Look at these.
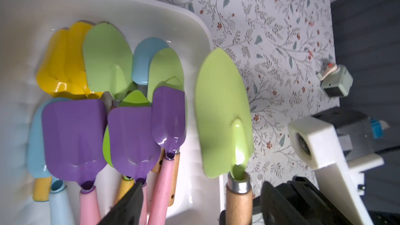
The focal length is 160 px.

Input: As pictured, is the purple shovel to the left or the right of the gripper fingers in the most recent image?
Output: left
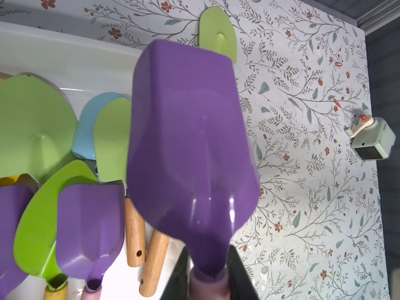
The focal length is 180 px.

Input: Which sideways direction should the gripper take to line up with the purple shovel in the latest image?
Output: left
